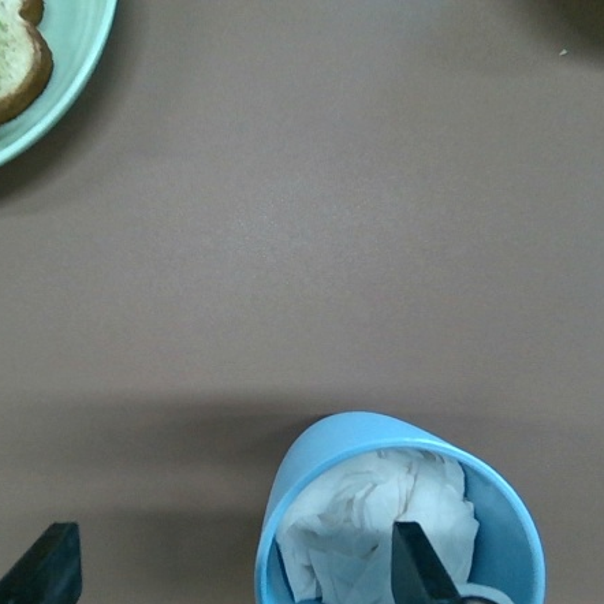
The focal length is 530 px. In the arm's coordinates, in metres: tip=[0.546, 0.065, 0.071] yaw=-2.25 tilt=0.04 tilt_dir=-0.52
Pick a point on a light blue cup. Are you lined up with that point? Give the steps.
Light blue cup: pixel (507, 556)
Where the gripper would land: (249, 460)
Offset right in the image: about 0.084 m
Offset up in the image: about -0.010 m
Image right, in the arm's axes = (cos(yaw), sin(yaw)) = (cos(-2.25), sin(-2.25)) = (-0.628, -0.778)
Image up, in the arm's axes = (-sin(yaw), cos(yaw)) = (0.778, -0.628)
Move = offset right * image right + offset up * image up = 0.084 * (-0.628, -0.778) + (-0.010) * (0.778, -0.628) = (-0.061, -0.059) m
Target = tip + move = (0.546, 0.065) + (-0.061, -0.059) = (0.485, 0.006) m
Distance to move = sqrt((-0.061)^2 + (-0.059)^2) = 0.085 m
Lined up (within 0.02 m)? 0.085 >= 0.02, so no
